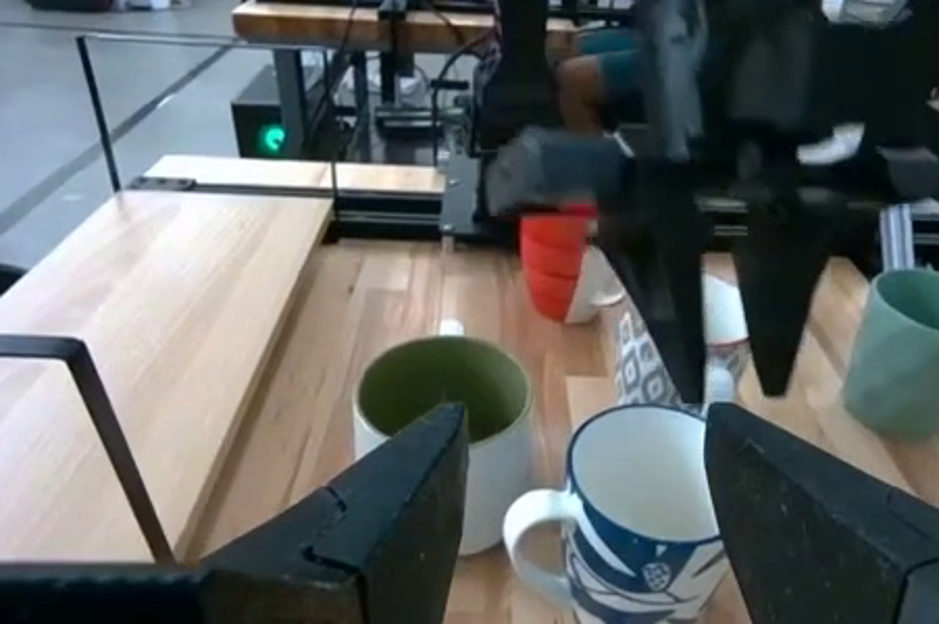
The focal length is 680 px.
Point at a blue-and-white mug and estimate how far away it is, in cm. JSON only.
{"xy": [644, 550], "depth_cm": 27.2}
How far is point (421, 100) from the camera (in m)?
2.55
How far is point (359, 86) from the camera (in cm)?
245.4
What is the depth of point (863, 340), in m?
0.47
